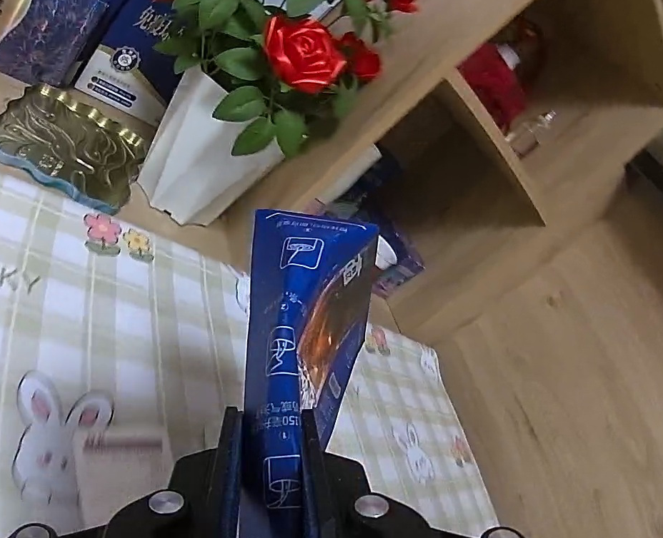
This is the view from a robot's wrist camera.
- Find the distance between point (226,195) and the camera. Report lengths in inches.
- 21 inches.
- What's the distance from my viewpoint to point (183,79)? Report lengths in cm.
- 47 centimetres.
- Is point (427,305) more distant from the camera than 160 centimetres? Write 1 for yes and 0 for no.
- 0
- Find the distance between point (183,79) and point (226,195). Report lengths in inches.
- 6 inches.
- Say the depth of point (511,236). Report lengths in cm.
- 79 centimetres.
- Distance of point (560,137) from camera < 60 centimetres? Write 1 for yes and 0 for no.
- 0
